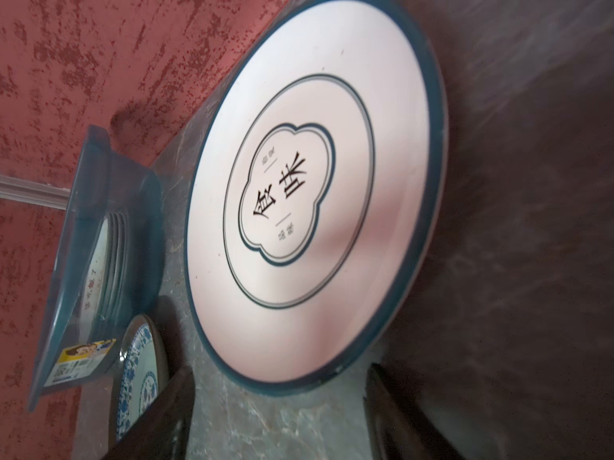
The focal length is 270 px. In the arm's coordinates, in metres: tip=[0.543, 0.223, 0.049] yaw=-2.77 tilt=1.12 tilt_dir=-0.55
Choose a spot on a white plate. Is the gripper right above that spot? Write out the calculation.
White plate: at (317, 187)
Going straight down, the gripper lands at: (295, 380)
Gap right in the image ≈ 0.008 m
Gap up in the image ≈ 0.076 m
Image right, in the arm's axes = (cos(yaw), sin(yaw)) = (cos(-2.77), sin(-2.77)) = (-0.932, -0.363)
Image up, in the arm's axes = (-sin(yaw), cos(yaw)) = (0.363, -0.932)
Move = gap right × image right + gap up × image up = 0.008 × (-0.932, -0.363) + 0.076 × (0.363, -0.932) = (0.020, -0.074) m
Goal = tip + move = (0.543, 0.223) + (0.020, -0.074) = (0.563, 0.149) m
Distance to move = √(0.020² + (-0.074)²) = 0.077 m
Lined up (within 0.02 m)? 0.077 ≥ 0.02, so no
